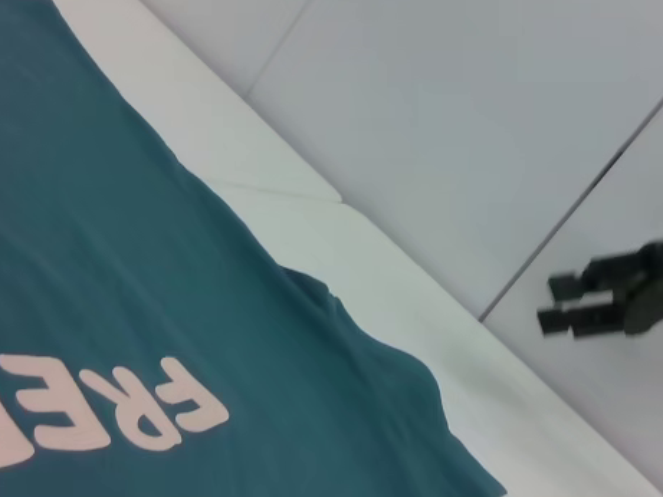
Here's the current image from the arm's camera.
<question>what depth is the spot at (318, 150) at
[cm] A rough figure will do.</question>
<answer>around 97 cm</answer>
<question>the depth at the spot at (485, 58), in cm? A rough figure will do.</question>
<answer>around 88 cm</answer>
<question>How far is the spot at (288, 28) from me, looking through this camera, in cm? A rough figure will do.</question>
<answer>around 98 cm</answer>
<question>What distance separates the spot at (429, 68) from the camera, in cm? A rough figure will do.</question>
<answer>around 91 cm</answer>
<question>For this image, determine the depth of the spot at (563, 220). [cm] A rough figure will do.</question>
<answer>around 85 cm</answer>
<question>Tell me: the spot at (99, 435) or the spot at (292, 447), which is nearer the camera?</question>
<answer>the spot at (99, 435)</answer>
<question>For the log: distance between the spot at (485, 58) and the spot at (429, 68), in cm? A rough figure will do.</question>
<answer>around 6 cm</answer>
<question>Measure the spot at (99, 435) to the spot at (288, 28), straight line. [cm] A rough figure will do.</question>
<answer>around 70 cm</answer>
